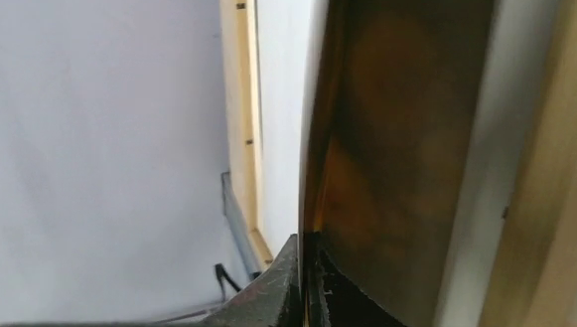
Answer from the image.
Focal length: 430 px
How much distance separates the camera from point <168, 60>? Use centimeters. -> 57.4cm.
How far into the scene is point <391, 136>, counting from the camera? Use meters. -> Close to 0.175m.
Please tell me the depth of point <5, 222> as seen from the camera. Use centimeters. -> I'd say 60.7cm.
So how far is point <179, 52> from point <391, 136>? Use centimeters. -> Looks like 45.8cm.
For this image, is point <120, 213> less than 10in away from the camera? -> No.
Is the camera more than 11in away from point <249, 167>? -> Yes.
